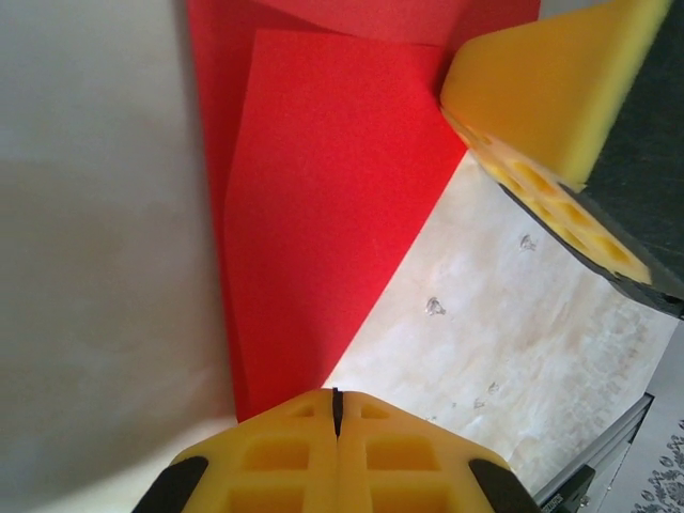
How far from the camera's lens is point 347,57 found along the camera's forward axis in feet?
0.27

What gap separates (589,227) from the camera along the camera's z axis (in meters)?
0.09

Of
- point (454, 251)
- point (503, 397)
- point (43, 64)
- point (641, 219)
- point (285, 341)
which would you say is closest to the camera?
point (43, 64)

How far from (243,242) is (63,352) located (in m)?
0.04

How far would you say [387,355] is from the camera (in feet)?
0.42

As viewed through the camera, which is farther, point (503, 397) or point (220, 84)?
point (503, 397)

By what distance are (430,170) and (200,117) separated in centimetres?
6.0

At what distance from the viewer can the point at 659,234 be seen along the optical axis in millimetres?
74

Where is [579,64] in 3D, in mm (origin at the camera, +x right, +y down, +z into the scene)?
(44, -35, 75)

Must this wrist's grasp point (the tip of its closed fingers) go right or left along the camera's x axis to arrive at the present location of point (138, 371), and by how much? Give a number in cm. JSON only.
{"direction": "left", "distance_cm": 3.7}

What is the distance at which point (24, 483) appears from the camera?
0.236 ft

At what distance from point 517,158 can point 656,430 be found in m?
0.67

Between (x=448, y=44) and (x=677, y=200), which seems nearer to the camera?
(x=677, y=200)

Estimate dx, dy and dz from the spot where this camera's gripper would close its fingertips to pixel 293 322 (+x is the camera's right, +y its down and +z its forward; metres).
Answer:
(-0.010, -0.020, 0.002)

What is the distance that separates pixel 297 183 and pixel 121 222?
3.3 centimetres

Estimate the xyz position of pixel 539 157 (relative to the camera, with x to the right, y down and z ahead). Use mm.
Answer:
(38, -19, 78)

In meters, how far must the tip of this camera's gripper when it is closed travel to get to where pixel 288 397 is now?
0.01

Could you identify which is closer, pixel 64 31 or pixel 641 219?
pixel 64 31

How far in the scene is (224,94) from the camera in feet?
0.23

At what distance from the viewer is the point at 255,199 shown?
8.0 centimetres

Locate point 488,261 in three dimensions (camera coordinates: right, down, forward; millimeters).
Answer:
(54, 0, 146)

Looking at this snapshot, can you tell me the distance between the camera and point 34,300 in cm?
6.3

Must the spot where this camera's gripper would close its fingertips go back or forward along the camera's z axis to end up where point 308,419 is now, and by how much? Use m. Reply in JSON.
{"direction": "back", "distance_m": 0.017}

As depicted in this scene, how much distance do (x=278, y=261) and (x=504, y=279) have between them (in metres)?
0.10

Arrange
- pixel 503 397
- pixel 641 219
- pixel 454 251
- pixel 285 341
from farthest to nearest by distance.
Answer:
pixel 503 397
pixel 454 251
pixel 285 341
pixel 641 219

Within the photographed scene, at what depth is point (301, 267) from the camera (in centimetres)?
9.2

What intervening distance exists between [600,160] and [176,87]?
0.239ft
